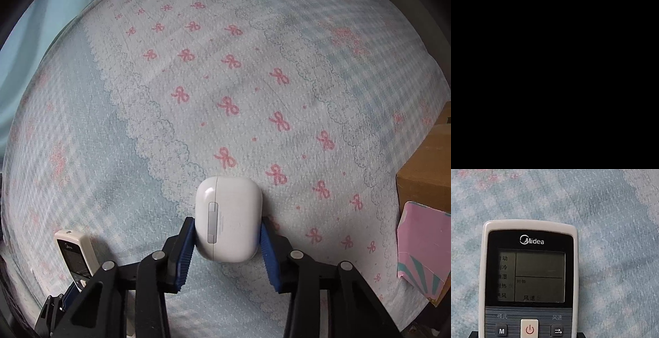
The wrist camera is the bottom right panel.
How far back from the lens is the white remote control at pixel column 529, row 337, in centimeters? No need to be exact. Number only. 10
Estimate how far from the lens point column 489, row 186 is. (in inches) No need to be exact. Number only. 6
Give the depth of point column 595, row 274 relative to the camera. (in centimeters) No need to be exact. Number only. 15
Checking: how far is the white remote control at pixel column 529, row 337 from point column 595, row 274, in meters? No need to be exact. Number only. 0.07
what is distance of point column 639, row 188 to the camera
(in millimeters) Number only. 178
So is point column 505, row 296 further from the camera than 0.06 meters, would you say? Yes.
